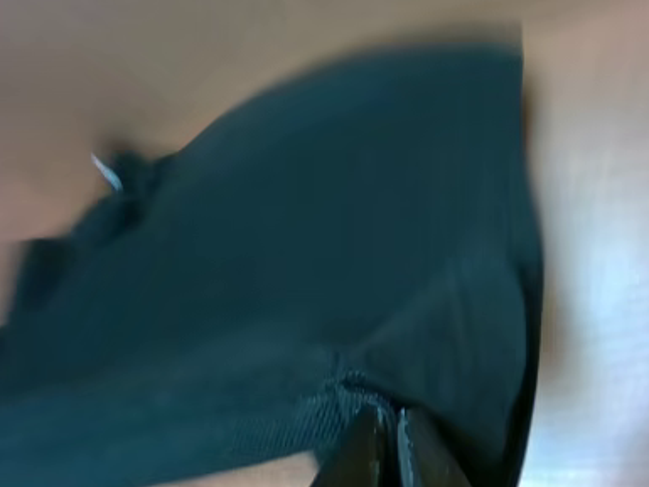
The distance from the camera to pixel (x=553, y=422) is 0.384 m.
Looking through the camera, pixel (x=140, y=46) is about 0.494 m away.
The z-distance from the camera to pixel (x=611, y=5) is 0.440 m.
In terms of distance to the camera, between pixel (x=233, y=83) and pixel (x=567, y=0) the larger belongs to pixel (x=233, y=83).
